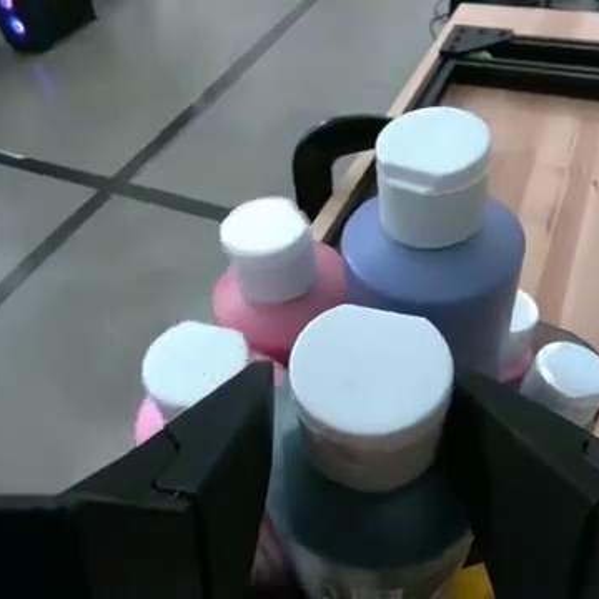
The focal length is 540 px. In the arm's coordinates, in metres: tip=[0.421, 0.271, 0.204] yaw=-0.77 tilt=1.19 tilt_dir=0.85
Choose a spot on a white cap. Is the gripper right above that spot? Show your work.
White cap: pixel (371, 375)
Spot straight below the gripper: (362, 397)
Error right in the picture ≈ 0.002 m
Error up in the picture ≈ -0.008 m, after correcting for the viewing angle (in raw pixels, the point is above the landing spot)
Picture right, in the arm's axes = (cos(yaw), sin(yaw)) = (cos(-0.77), sin(-0.77)) = (0.718, -0.696)
Picture up, in the arm's axes = (-sin(yaw), cos(yaw)) = (0.696, 0.718)
Move = error right × picture right + error up × picture up = 0.002 × (0.718, -0.696) + (-0.008) × (0.696, 0.718) = (-0.004, -0.007) m
Goal = tip + move = (0.421, 0.271) + (-0.004, -0.007) = (0.417, 0.264) m
Distance to move = √((-0.004)² + (-0.007)²) = 0.008 m
Lined up (within 0.02 m)? 0.008 < 0.02, so yes
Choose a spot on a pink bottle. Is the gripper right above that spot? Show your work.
Pink bottle: pixel (268, 273)
Spot straight below the gripper: (362, 397)
Error right in the picture ≈ -0.025 m
Error up in the picture ≈ 0.056 m
Picture right, in the arm's axes = (cos(yaw), sin(yaw)) = (cos(-0.77), sin(-0.77)) = (0.718, -0.696)
Picture up, in the arm's axes = (-sin(yaw), cos(yaw)) = (0.696, 0.718)
Move = error right × picture right + error up × picture up = -0.025 × (0.718, -0.696) + 0.056 × (0.696, 0.718) = (0.021, 0.058) m
Goal = tip + move = (0.421, 0.271) + (0.021, 0.058) = (0.442, 0.329) m
Distance to move = √(0.021² + 0.058²) = 0.062 m
Lined up (within 0.02 m)? 0.062 ≥ 0.02, so no
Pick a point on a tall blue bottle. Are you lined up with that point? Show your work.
Tall blue bottle: pixel (431, 250)
Spot straight below the gripper: (362, 397)
Error right in the picture ≈ 0.021 m
Error up in the picture ≈ 0.043 m
Picture right, in the arm's axes = (cos(yaw), sin(yaw)) = (cos(-0.77), sin(-0.77)) = (0.718, -0.696)
Picture up, in the arm's axes = (-sin(yaw), cos(yaw)) = (0.696, 0.718)
Move = error right × picture right + error up × picture up = 0.021 × (0.718, -0.696) + 0.043 × (0.696, 0.718) = (0.045, 0.016) m
Goal = tip + move = (0.421, 0.271) + (0.045, 0.016) = (0.466, 0.287) m
Distance to move = √(0.045² + 0.016²) = 0.048 m
Lined up (within 0.02 m)? 0.048 ≥ 0.02, so no
